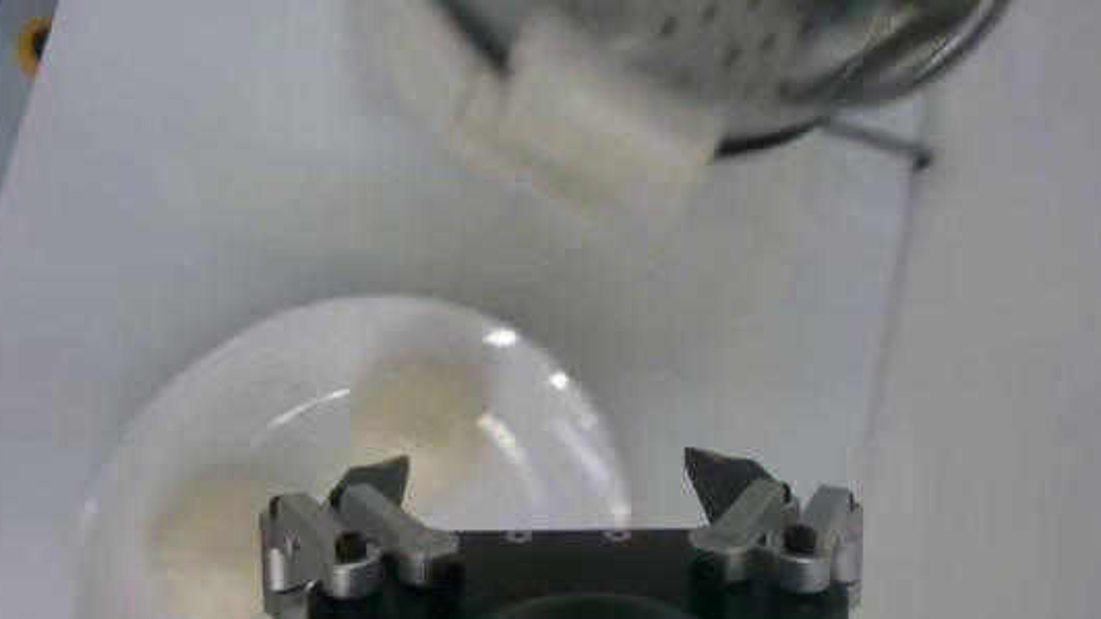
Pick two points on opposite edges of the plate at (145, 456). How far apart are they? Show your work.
Actual size ≈ 27.1 cm
Edges: (78, 589), (562, 368)
Apparent size = sqrt((562 - 78)^2 + (589 - 368)^2) = 532 px
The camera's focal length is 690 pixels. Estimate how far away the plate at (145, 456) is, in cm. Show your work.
Depth = focal length * actual size / apparent size = 690 * 27.1 / 532 = 35.1 cm
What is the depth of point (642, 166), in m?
0.244
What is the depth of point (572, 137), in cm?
23.8
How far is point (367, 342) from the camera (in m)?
0.383
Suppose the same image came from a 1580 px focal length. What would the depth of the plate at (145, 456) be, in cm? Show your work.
Depth = focal length * actual size / apparent size = 1580 * 27.1 / 532 = 80.5 cm
